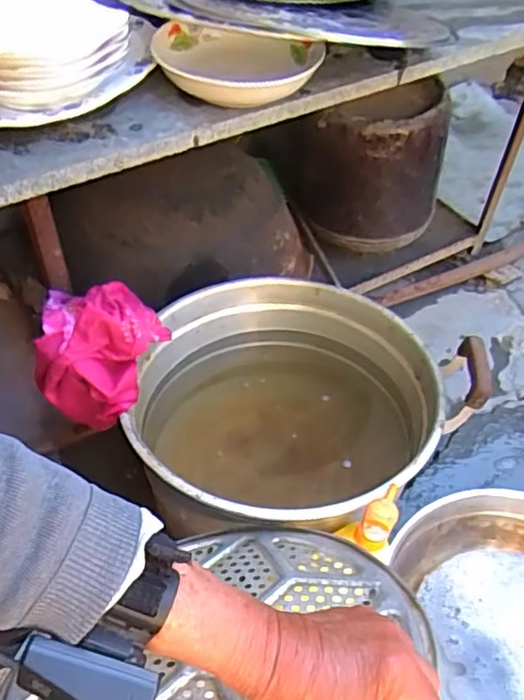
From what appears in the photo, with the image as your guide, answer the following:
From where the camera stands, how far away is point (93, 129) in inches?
26.28

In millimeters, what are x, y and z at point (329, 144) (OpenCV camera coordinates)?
(106, -316, 1074)

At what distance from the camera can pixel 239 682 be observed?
31.5cm

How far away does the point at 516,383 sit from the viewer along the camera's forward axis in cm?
106.5

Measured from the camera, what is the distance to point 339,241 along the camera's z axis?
1176 mm

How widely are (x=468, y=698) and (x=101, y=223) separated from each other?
81.0 centimetres

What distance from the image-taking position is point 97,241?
98.6cm

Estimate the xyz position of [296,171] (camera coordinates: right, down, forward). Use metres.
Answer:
(0.057, -0.293, 1.135)

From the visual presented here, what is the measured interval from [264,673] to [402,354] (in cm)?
55.8

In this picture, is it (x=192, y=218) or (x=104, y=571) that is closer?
(x=104, y=571)

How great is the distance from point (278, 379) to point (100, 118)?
428mm

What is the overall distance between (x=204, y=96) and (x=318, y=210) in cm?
49.0

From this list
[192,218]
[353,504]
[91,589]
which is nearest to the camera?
[91,589]

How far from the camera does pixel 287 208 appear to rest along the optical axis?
1152 millimetres

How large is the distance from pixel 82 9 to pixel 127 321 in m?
0.338

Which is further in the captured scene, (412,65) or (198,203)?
(198,203)

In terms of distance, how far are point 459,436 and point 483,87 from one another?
1189 millimetres

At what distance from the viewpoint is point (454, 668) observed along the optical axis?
696mm

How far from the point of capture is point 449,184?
1.493m

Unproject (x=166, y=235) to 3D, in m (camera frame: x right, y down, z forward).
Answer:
(-0.142, -0.161, 0.963)

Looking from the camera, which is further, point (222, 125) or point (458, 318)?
point (458, 318)

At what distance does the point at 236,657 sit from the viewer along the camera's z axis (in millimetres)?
314

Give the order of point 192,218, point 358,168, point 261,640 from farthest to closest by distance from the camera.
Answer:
point 358,168 > point 192,218 > point 261,640
